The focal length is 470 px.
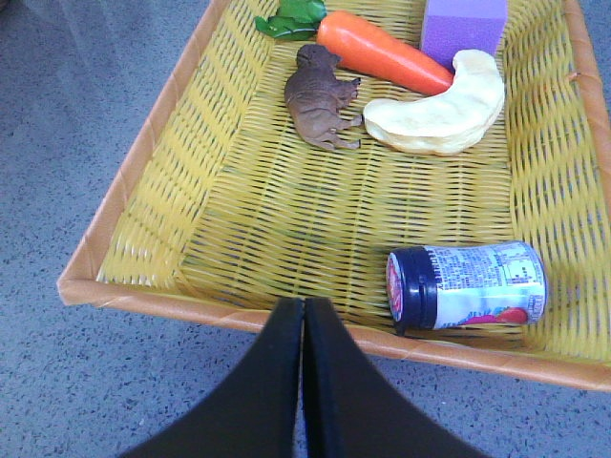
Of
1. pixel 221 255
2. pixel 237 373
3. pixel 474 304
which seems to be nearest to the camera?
pixel 237 373

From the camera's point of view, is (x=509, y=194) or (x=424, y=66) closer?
(x=509, y=194)

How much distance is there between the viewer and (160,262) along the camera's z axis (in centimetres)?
28.2

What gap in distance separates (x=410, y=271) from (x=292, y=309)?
0.168 m

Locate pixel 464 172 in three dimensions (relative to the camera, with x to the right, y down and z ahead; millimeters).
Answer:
(122, -34, 355)

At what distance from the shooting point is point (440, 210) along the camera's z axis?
33.4cm

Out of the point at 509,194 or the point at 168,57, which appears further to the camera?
the point at 168,57

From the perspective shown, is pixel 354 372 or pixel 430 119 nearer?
pixel 354 372

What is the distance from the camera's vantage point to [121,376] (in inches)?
11.06

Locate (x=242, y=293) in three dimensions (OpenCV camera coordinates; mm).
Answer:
(-38, 47, 295)

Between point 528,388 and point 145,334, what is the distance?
9.20 inches

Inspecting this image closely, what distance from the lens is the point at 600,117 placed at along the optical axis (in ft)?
1.008

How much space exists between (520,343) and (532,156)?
14.1 cm

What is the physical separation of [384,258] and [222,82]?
178mm

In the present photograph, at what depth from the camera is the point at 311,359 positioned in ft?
0.292

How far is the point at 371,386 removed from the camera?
7.5 cm

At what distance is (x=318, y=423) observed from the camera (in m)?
0.073

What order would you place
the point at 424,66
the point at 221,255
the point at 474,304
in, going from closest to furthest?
the point at 474,304 < the point at 221,255 < the point at 424,66

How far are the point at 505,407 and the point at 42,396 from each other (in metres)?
0.267

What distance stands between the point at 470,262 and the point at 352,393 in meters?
0.208

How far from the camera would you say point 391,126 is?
348mm

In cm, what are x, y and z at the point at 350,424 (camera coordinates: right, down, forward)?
(0.7, 2.8, 6.4)

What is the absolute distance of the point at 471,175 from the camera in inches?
13.90
